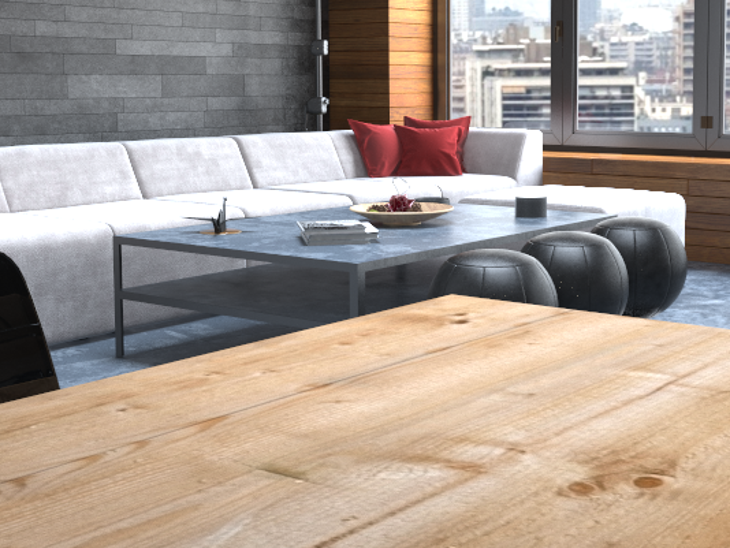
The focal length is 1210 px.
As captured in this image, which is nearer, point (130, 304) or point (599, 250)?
point (599, 250)

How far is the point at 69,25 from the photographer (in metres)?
6.37

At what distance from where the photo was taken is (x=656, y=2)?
22.4 feet

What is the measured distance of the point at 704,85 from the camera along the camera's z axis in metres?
6.69

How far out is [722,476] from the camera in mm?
753

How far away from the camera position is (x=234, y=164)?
604 centimetres

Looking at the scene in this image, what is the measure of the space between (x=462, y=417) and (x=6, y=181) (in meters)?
4.49

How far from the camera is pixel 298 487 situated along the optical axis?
29.8 inches

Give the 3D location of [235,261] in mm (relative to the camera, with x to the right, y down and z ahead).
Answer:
(-533, -54, 5124)

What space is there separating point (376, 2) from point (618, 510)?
23.4 feet

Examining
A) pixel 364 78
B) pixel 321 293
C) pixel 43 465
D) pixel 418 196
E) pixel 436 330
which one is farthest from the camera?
pixel 364 78

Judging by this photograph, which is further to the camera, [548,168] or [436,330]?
[548,168]

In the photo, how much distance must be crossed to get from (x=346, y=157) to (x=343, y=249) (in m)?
2.80

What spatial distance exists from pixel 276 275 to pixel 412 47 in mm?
3499

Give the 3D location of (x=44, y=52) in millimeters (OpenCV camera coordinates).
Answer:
(-1624, -1131, 6282)

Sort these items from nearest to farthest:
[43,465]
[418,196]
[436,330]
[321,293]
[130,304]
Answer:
[43,465], [436,330], [321,293], [130,304], [418,196]

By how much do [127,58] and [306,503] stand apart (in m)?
6.22

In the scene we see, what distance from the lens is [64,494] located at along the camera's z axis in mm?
758

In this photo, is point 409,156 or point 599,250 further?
point 409,156

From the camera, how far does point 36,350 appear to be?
1108mm

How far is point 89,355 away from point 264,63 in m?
3.45

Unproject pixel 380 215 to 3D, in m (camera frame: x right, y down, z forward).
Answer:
(0.06, -0.21, 4.42)

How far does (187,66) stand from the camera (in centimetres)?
700
